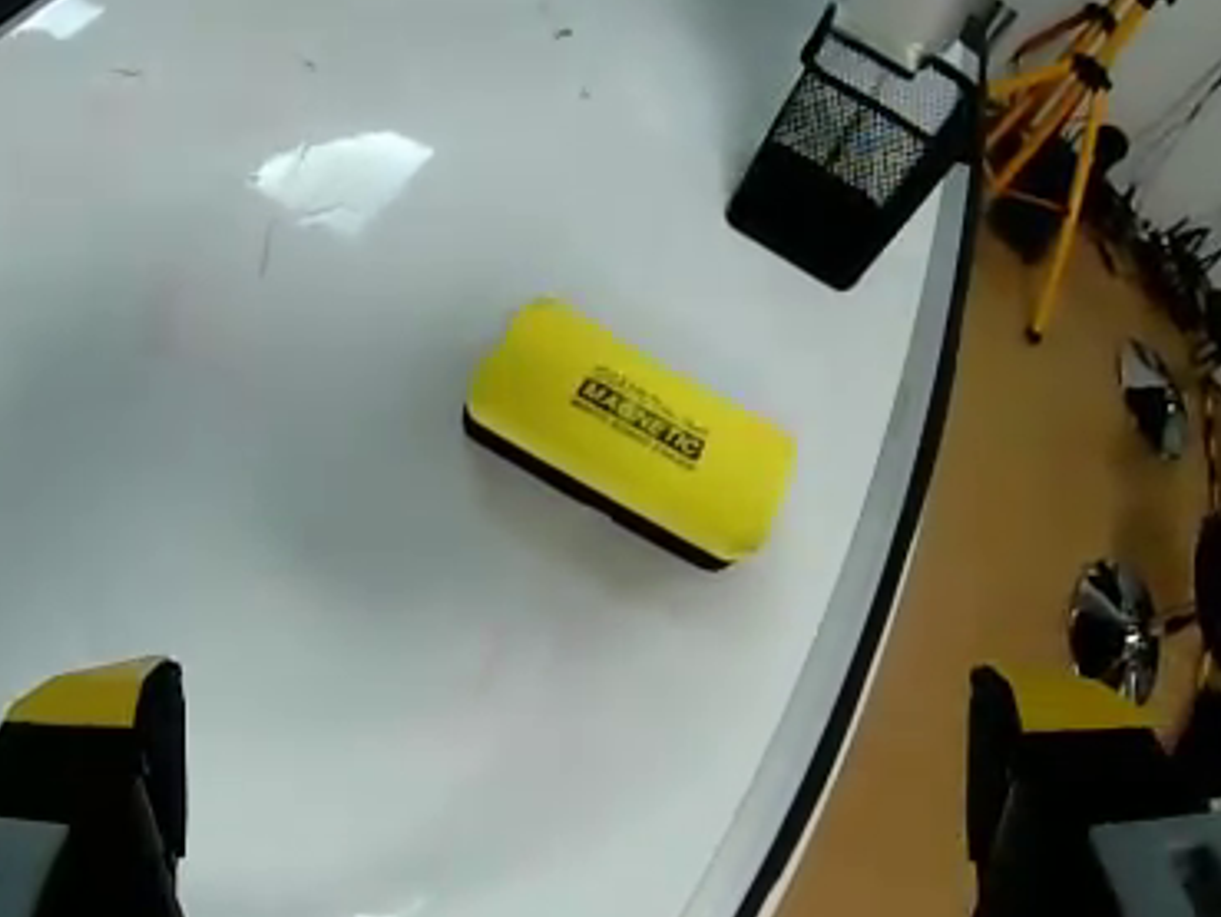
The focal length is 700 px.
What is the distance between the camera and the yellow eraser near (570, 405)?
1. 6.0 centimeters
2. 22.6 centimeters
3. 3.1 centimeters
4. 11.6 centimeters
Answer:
2.
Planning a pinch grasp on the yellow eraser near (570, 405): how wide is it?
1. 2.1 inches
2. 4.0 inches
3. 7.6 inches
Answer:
1.
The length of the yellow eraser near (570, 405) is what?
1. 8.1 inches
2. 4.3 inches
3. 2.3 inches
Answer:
2.
